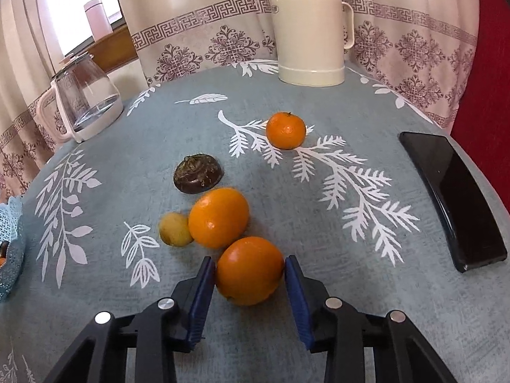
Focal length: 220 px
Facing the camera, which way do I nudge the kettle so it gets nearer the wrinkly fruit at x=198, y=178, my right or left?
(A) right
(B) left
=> B
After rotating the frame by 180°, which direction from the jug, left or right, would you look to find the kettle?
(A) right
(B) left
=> A
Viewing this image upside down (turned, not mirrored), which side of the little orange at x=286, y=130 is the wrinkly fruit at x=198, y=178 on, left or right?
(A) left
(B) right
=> B
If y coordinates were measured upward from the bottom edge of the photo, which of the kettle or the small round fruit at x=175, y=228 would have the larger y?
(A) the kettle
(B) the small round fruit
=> A
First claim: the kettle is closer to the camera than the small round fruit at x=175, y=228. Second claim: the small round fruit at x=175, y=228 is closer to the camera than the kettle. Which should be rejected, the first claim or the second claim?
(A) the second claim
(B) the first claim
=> B
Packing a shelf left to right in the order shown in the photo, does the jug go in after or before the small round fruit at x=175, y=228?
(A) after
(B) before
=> A
